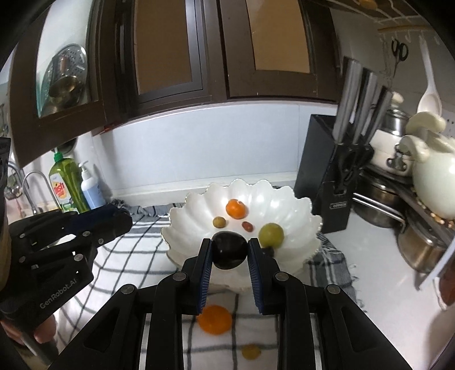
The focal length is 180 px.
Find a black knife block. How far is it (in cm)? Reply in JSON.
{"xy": [318, 180], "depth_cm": 30.3}
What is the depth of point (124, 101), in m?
0.461
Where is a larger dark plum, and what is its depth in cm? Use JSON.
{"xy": [229, 247], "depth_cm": 11.7}
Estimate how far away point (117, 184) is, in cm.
48.0
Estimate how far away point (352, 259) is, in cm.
26.4
